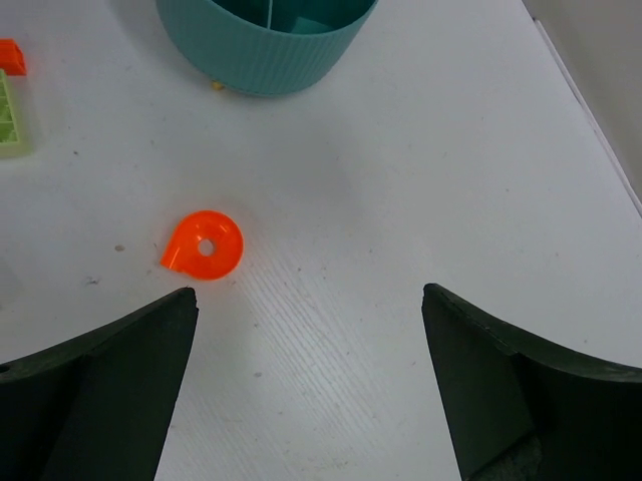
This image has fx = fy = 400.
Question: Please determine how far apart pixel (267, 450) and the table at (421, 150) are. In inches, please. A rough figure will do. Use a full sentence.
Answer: The estimated distance from the table at (421, 150) to pixel (267, 450) is 11 in.

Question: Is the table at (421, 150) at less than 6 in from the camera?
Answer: no

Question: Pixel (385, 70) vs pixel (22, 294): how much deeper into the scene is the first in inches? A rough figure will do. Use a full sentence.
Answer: The additional distance from the camera to pixel (385, 70), beyond pixel (22, 294), is 5 in.

